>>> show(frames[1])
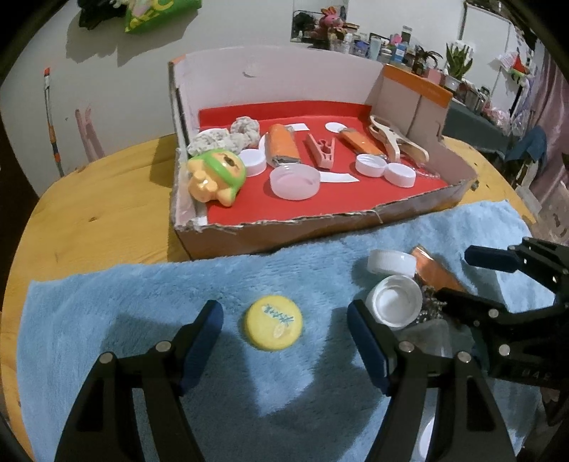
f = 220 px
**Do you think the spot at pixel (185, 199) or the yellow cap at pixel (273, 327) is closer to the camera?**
The yellow cap at pixel (273, 327)

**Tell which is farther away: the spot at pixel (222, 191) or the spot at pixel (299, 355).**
The spot at pixel (222, 191)

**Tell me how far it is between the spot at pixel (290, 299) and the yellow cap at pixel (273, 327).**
24 mm

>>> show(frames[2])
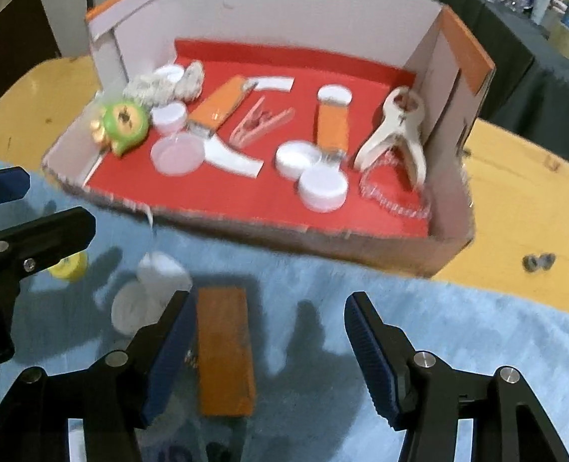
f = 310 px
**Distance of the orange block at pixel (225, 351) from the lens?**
137 mm

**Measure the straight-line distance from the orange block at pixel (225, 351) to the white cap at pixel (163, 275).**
54 mm

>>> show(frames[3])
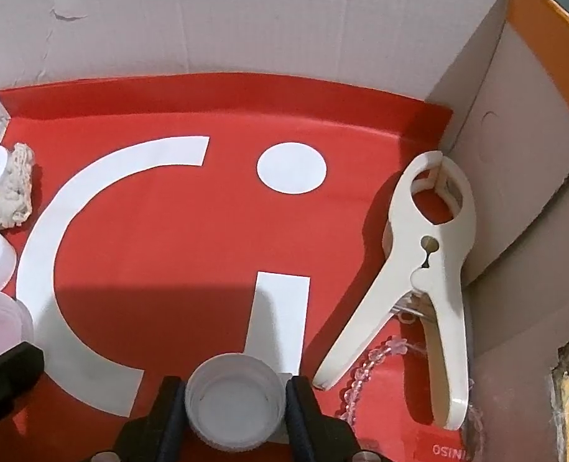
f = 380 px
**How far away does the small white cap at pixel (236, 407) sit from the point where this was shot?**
102 mm

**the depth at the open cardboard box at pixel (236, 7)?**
140 mm

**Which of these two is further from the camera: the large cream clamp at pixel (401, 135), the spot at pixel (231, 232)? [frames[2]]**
The large cream clamp at pixel (401, 135)

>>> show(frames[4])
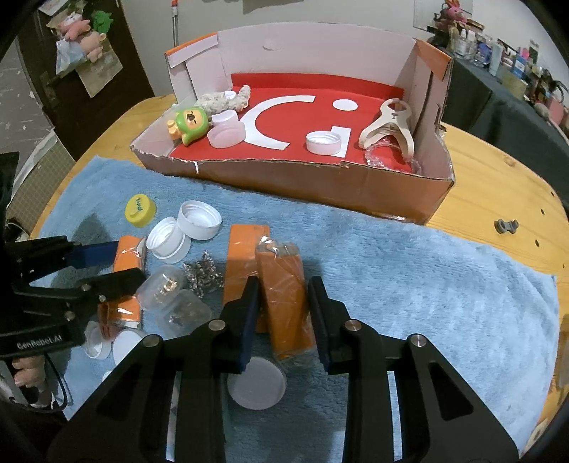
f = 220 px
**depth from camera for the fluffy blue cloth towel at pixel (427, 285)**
111 mm

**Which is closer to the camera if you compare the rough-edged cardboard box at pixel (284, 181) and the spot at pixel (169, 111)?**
The rough-edged cardboard box at pixel (284, 181)

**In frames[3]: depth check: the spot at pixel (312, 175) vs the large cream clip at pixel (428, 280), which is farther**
The spot at pixel (312, 175)

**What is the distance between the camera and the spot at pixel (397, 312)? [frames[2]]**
161 mm

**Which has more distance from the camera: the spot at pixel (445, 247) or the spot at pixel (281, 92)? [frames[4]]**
The spot at pixel (281, 92)

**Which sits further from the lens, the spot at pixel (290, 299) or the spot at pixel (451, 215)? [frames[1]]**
The spot at pixel (451, 215)

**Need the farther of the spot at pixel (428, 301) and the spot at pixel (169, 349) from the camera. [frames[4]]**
The spot at pixel (428, 301)

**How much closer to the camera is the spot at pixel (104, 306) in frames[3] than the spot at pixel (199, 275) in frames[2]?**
27 mm

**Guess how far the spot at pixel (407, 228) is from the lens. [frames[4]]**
131 mm

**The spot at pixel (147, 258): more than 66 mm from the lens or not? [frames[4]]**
Yes

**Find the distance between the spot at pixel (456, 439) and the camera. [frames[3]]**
115 mm

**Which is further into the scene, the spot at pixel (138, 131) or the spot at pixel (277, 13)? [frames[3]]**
The spot at pixel (138, 131)

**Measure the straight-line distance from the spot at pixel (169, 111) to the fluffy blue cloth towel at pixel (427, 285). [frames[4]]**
289 mm

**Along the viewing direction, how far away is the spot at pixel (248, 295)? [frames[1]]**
114 mm

